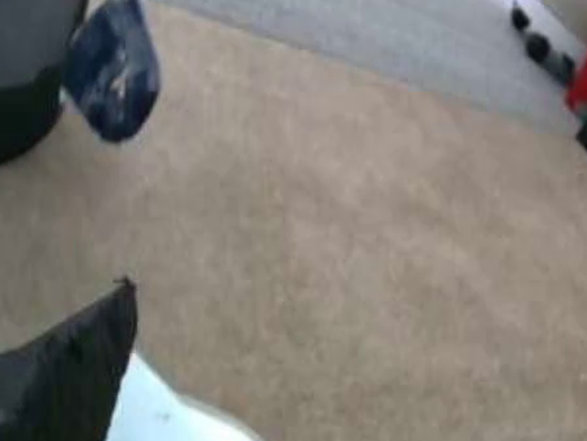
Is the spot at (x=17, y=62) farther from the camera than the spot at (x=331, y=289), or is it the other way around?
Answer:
The spot at (x=331, y=289).
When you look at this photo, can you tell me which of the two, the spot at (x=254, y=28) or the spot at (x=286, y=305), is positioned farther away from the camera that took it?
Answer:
The spot at (x=254, y=28).
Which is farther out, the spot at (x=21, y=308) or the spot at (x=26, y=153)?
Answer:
The spot at (x=26, y=153).
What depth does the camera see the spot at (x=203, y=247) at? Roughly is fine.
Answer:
Roughly 55 cm.
